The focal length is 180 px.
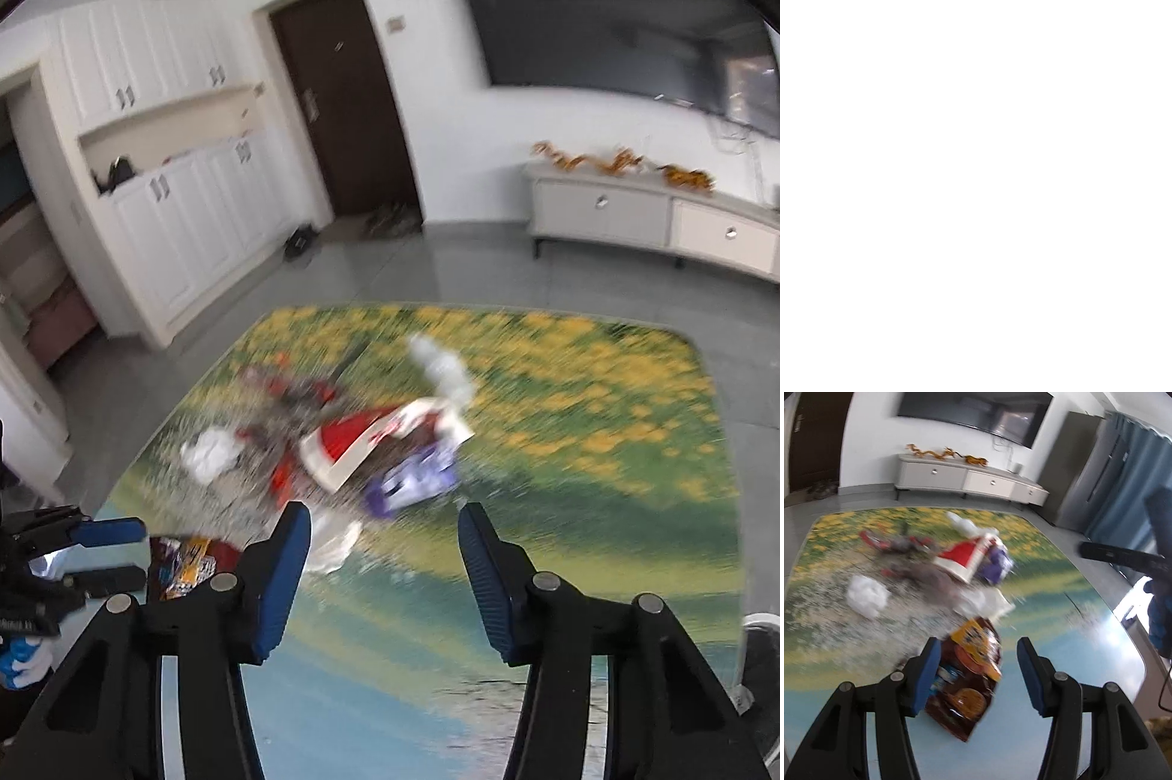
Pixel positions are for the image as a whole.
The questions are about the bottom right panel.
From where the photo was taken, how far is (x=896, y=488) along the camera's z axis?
1350 mm

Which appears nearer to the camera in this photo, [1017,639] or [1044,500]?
[1017,639]

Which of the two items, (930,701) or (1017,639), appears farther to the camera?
(1017,639)

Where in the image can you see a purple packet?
(996,565)

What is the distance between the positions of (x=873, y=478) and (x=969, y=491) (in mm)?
1000

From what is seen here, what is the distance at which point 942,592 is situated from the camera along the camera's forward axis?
0.23m

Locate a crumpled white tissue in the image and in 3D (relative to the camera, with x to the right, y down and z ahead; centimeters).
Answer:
[867, 595], at (-11.8, 0.9, 17.0)

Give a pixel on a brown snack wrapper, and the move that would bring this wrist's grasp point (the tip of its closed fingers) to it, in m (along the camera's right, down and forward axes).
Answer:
[969, 679], offset (-0.007, 0.036, 0.008)

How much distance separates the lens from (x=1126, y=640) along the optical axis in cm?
29.0

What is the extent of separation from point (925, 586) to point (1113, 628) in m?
0.37

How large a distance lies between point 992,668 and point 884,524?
0.33 meters

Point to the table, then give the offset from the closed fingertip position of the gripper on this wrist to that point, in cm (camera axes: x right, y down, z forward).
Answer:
(1086,661), offset (16.5, 7.2, 9.7)

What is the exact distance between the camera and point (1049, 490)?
6.785ft

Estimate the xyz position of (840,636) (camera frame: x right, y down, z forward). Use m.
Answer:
(-0.149, 0.053, 0.153)

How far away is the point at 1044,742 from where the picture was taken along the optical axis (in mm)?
132

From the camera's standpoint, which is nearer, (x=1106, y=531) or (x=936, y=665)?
(x=936, y=665)

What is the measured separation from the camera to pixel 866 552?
251 millimetres

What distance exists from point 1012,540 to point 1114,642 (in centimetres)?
31.5

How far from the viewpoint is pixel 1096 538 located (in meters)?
2.36

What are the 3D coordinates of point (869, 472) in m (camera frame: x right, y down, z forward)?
(-1.059, -1.116, 1.299)

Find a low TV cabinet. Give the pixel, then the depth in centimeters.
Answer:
(969, 479), 156.8 centimeters

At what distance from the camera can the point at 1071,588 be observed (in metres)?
0.34
